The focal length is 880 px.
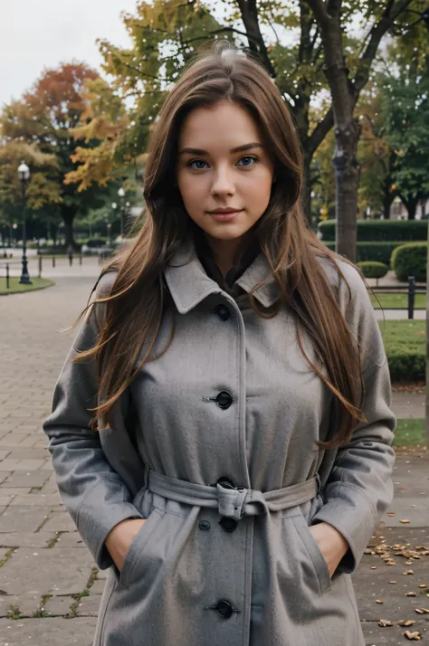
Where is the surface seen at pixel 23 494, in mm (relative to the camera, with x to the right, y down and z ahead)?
(-1316, 1185, 6062)

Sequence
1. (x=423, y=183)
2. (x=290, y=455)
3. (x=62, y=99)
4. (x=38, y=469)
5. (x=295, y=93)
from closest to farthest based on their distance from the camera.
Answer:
(x=290, y=455) < (x=38, y=469) < (x=295, y=93) < (x=423, y=183) < (x=62, y=99)

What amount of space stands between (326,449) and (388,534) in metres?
3.37

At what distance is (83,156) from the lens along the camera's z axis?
1005 inches

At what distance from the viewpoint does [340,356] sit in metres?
1.98

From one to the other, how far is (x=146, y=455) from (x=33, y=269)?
4522cm

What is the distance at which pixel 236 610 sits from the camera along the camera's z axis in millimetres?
1836

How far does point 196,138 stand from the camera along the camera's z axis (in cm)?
195

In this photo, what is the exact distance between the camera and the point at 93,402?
2.10 m

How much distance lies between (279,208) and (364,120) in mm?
48756

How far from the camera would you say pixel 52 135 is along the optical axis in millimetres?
65438

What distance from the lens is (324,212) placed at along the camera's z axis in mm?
59000

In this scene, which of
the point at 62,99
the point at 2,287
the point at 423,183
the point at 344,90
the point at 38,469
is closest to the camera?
the point at 38,469

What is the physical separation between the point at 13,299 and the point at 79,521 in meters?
24.0

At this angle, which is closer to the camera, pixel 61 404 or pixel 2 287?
pixel 61 404

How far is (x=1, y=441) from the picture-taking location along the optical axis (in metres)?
7.86

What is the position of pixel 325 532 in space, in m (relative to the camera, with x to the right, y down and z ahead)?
(0.24, 0.46, 1.93)

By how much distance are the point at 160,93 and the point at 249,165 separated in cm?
1365

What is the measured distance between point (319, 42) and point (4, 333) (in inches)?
312

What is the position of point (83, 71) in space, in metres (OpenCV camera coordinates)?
(-10.02, -19.25, 67.25)

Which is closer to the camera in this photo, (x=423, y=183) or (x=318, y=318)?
(x=318, y=318)

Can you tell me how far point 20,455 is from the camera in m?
7.26

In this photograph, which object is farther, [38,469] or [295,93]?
[295,93]
